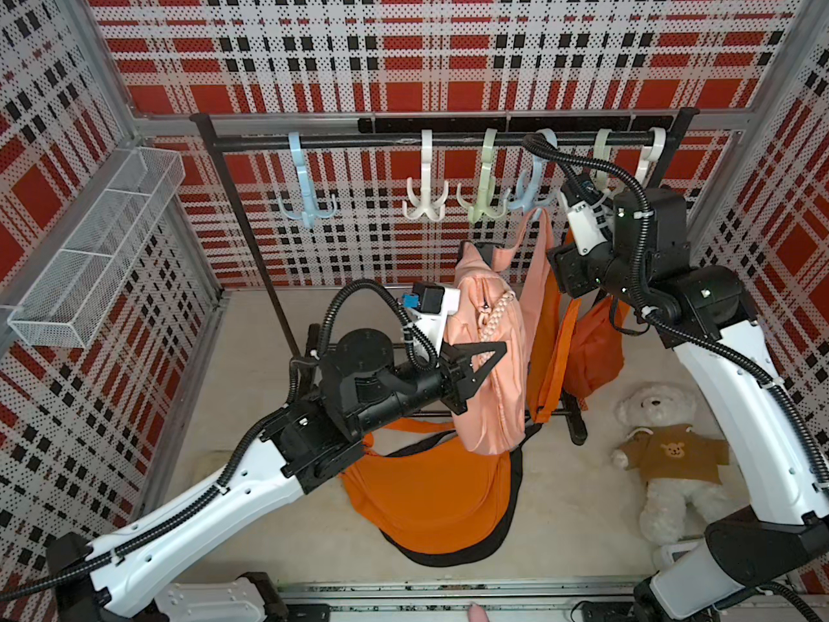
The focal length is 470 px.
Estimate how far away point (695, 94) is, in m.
0.896
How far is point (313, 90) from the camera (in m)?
0.882
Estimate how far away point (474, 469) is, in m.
0.874
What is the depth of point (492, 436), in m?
0.678
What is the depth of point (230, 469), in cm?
44.8
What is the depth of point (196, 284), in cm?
120.1
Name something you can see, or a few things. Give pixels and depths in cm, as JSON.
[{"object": "white wire mesh basket", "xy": [141, 193], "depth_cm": 81.2}]
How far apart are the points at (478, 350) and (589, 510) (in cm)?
51.0
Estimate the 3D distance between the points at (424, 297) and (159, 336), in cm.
77.7
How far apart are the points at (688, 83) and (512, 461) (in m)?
0.779
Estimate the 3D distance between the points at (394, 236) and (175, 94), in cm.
52.8
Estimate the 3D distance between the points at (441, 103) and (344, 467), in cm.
72.3
